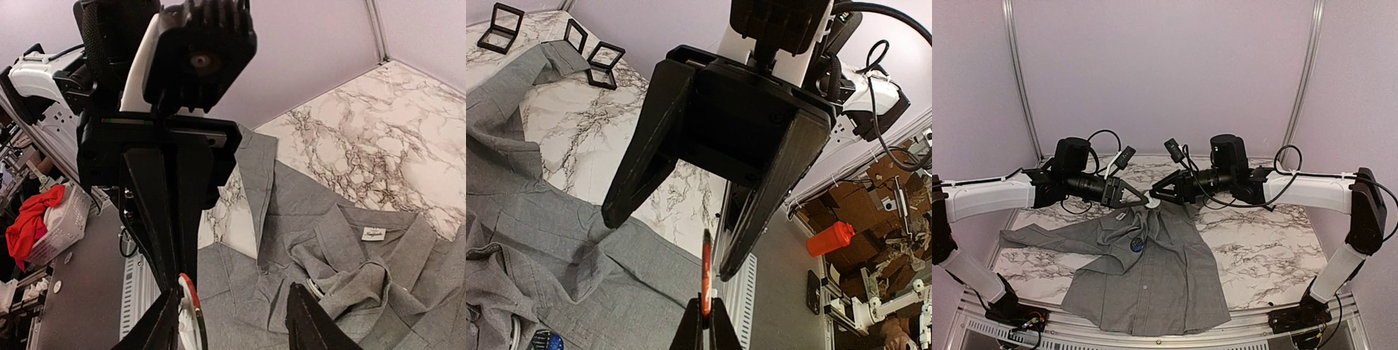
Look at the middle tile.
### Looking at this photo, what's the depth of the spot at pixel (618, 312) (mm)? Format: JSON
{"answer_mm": 269}

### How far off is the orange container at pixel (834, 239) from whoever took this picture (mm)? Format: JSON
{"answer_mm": 732}

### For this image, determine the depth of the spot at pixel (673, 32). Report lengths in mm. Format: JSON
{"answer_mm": 586}

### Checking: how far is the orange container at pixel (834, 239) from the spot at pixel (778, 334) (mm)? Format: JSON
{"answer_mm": 416}

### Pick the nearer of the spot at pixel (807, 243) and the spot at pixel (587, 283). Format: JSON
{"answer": "spot at pixel (587, 283)"}

